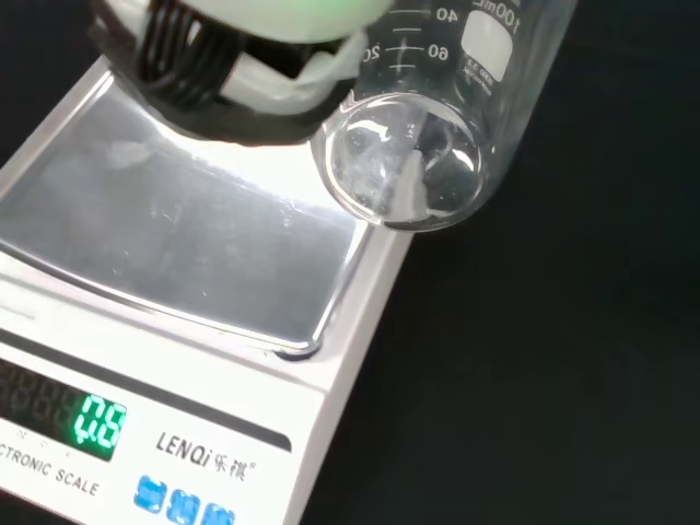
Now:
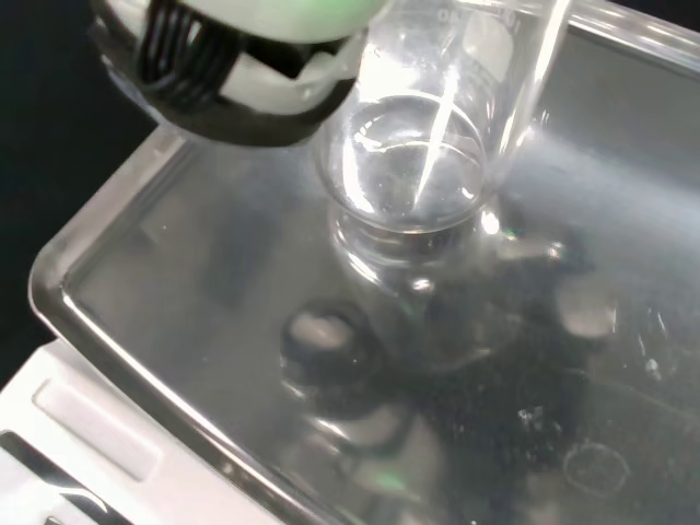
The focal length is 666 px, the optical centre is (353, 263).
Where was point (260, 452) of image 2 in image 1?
[97, 283]
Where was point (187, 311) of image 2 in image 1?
[52, 230]
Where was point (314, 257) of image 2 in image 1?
[121, 197]
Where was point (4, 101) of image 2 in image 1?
out of view
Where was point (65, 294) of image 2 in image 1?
out of view
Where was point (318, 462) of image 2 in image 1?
[128, 283]
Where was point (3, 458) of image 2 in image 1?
out of view
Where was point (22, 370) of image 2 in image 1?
out of view
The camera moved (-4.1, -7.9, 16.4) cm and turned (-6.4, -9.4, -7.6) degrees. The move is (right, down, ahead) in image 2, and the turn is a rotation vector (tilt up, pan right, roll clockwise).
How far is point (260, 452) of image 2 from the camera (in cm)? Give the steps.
Match in image 1: (97, 283)
Lens distortion: small
With the camera's turn undone = (97, 283) rotated by (6.4, 9.4, 7.6) degrees = (219, 184)
Shift in y = 184 - 452 = -268 px
Pixels from centre = 184 - 263 = -79 px
Depth = (focal length * move down - pixels from centre * move ahead) / shift = (666 * (-7.9) - (-79) * 16.4) / (-268) = (-5261.4 - (-1295.6)) / (-268) = -3965.8 / (-268) = 14.8 cm
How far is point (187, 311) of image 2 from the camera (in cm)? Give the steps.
Match in image 1: (52, 230)
Lens distortion: small
With the camera's turn undone = (52, 230) rotated by (6.4, 9.4, 7.6) degrees = (183, 128)
Shift in y = 128 - 311 = -183 px
Pixels from centre = 128 - 263 = -135 px
Depth = (focal length * move down - pixels from centre * move ahead) / shift = (666 * (-7.9) - (-135) * 16.4) / (-183) = (-5261.4 - (-2214)) / (-183) = -3047.4 / (-183) = 16.7 cm
